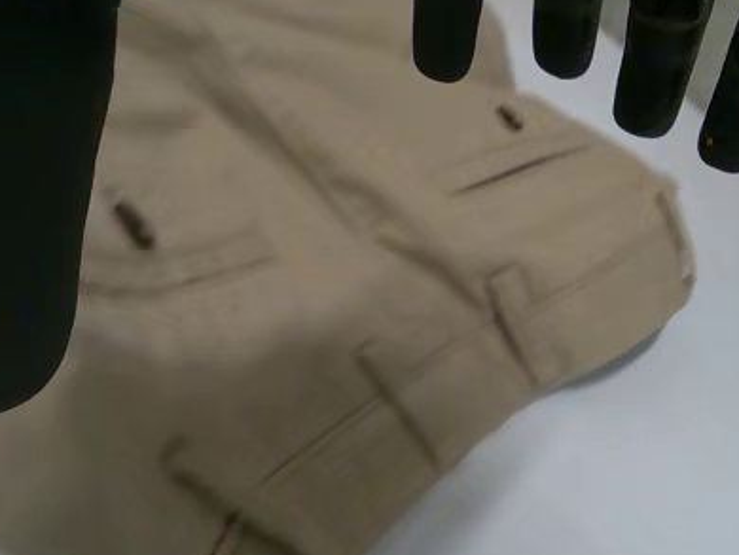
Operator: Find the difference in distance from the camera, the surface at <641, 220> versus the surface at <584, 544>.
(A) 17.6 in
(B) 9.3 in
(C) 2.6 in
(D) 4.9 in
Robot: D
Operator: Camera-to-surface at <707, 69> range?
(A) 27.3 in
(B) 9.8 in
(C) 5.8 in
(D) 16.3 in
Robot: A
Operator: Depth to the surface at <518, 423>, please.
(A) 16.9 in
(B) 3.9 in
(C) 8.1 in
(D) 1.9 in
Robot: A
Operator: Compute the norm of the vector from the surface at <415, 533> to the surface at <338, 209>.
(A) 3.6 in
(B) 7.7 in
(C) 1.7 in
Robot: B
